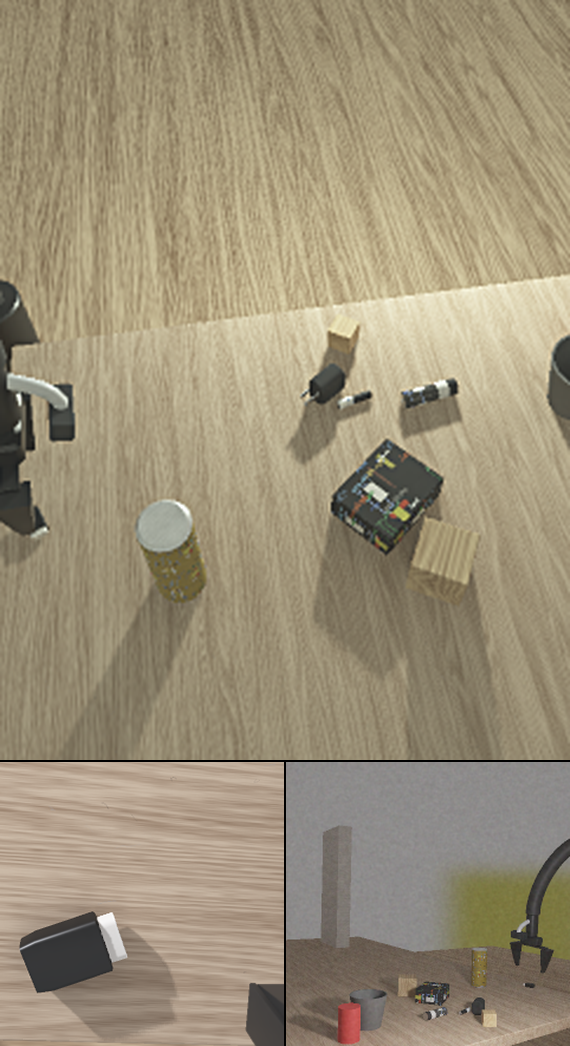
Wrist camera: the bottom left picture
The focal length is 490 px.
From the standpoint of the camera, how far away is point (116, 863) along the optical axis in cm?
17.9

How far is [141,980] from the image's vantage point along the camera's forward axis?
19.6 centimetres

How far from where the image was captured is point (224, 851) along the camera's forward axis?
18.5 cm

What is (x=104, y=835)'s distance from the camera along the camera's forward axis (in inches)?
6.90

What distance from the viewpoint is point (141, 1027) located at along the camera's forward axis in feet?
0.66

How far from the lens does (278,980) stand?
0.675 ft

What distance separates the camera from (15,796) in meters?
0.17

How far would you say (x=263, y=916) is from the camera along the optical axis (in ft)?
0.64

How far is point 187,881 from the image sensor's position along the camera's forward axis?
186 millimetres
